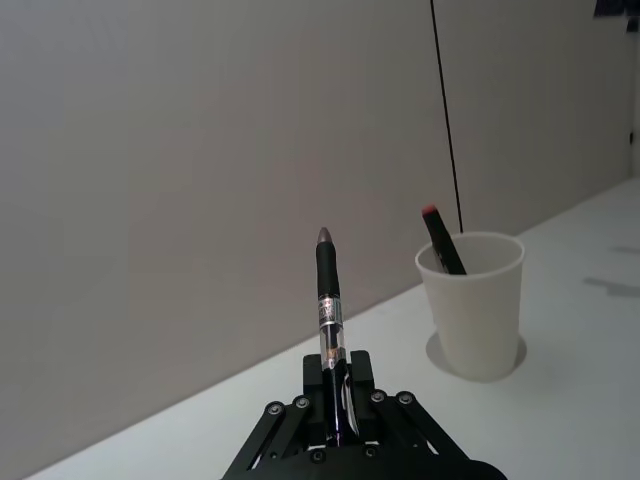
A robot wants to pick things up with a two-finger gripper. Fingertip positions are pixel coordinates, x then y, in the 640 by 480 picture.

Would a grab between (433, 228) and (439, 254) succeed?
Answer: Yes

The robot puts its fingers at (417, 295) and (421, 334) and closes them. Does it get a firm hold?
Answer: No

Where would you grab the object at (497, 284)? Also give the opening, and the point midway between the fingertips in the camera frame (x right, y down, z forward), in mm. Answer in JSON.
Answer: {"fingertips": [[418, 245], [522, 234]], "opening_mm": 88, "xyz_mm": [132, 5, 352]}

